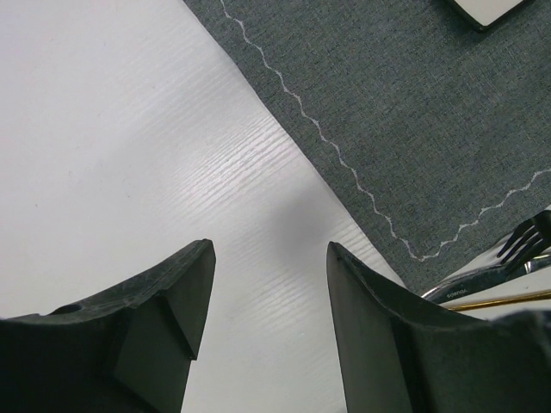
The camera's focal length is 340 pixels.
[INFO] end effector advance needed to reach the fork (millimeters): 60
